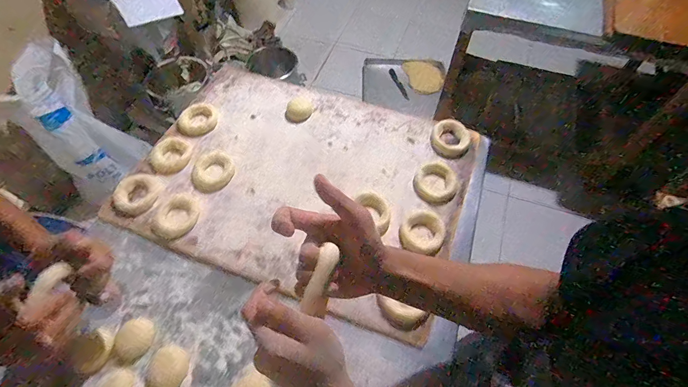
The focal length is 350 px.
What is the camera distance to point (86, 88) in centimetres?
147.0

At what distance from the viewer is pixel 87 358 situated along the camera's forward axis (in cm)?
50.8

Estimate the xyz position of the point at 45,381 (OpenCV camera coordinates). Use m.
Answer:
(-0.424, 0.267, 0.497)

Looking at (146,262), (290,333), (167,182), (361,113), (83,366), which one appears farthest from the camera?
(361,113)

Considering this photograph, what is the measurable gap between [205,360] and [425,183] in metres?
0.46

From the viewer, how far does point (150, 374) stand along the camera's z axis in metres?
0.50

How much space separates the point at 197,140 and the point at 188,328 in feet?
1.20

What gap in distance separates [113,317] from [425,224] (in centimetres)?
51.8

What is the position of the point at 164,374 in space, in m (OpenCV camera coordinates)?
(-0.258, 0.260, 0.503)

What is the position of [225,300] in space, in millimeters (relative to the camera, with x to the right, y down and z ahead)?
(-190, 171, 559)

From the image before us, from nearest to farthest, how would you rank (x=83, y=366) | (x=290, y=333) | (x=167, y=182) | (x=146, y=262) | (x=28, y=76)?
(x=290, y=333) < (x=83, y=366) < (x=146, y=262) < (x=167, y=182) < (x=28, y=76)

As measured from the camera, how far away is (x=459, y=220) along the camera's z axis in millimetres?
611

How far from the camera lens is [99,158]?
5.037 feet

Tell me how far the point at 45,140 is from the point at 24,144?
0.07 meters

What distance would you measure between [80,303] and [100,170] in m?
1.35

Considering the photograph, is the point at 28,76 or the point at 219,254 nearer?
the point at 219,254

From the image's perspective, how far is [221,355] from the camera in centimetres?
51.9

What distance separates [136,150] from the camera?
167.1 cm

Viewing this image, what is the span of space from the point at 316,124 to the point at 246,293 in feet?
1.21

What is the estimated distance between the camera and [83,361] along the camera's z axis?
19.94 inches

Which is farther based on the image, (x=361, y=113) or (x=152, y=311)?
(x=361, y=113)

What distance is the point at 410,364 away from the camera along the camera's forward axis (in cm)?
49.6
